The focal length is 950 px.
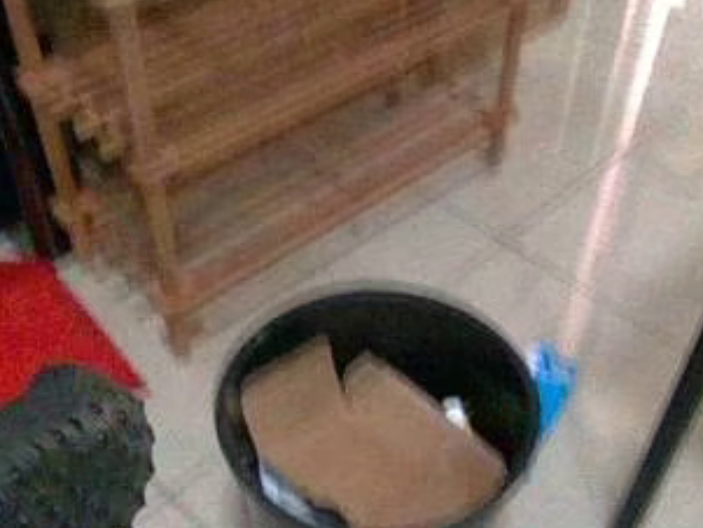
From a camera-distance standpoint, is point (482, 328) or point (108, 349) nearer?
point (482, 328)

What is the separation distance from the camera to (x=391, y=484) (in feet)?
2.777

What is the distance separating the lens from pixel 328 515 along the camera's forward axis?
83.2cm

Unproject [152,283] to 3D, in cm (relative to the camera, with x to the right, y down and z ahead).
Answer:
(-23.0, 2.4, 110.9)

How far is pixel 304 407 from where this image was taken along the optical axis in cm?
88.1

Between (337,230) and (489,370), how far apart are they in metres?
0.405

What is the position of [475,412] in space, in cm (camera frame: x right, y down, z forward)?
(11.8, 14.1, 89.0)

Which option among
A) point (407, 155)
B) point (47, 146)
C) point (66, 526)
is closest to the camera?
point (66, 526)

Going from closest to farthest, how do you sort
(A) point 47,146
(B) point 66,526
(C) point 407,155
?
1. (B) point 66,526
2. (A) point 47,146
3. (C) point 407,155

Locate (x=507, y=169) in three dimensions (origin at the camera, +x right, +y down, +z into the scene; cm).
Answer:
(21.4, -12.8, 129.6)

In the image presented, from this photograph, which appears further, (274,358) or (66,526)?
(274,358)

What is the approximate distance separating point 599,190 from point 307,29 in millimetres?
456

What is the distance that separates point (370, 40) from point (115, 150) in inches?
14.26

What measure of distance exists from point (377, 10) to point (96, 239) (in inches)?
16.89

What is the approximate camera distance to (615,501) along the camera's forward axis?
927 millimetres

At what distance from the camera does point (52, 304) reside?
1112mm

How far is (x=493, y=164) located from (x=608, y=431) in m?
0.445

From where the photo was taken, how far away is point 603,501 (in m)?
0.928

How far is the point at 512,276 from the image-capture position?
1.154 meters

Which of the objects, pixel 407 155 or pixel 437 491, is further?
pixel 407 155

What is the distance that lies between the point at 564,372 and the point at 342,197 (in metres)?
0.367

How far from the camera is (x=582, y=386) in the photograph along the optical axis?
103.0 cm

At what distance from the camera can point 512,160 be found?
131.2 cm
